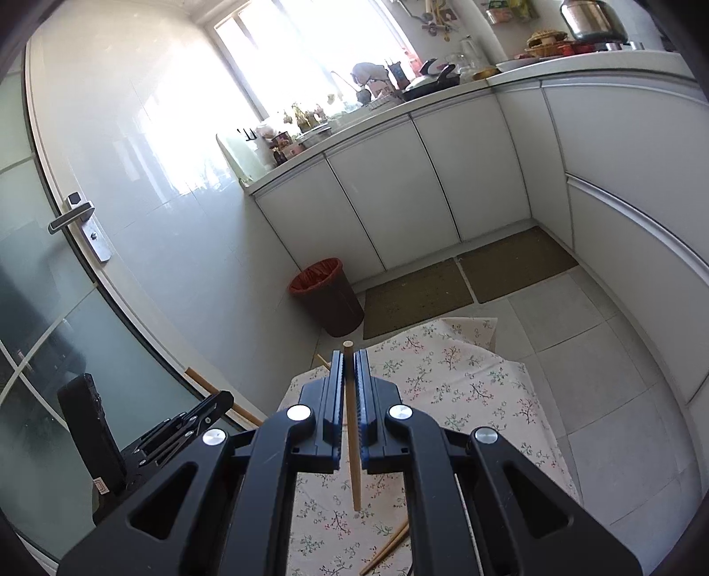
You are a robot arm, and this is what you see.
Question: Where in the image do you see a tape measure, and how far from the camera (in inches)?
Answer: I don't see the tape measure anywhere in the frame.

Question: Who's farther from the camera here, pixel (550, 362) or pixel (321, 274)? Answer in a sentence.
Answer: Ranking pixel (550, 362) and pixel (321, 274) by depth, the farther comes out as pixel (321, 274).

Question: How far does pixel (465, 479) sit from pixel (434, 272)? [inches] A rough figure will do. Answer in a sentence.
Answer: A straight line from pixel (434, 272) to pixel (465, 479) would be 52 in long.

Question: Could you estimate how far the red-lined bin is from the camera? [inches] A rough figure will do. Answer in a sentence.
Answer: The estimated depth of the red-lined bin from the camera is 45 in.

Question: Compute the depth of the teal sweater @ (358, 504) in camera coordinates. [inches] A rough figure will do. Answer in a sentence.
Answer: I don't see any teal sweater in this image.

